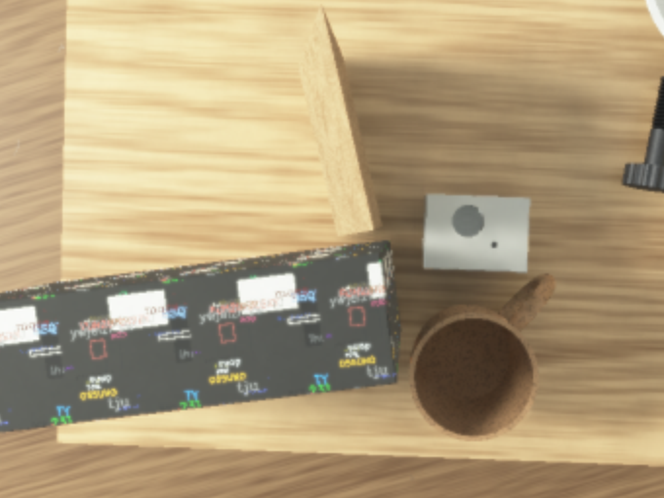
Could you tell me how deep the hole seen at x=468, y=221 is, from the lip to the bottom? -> 13 millimetres
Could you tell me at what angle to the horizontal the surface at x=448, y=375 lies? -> 0°
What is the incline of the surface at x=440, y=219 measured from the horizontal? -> 0°
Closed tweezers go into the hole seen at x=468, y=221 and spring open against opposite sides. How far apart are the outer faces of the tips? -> 20 millimetres
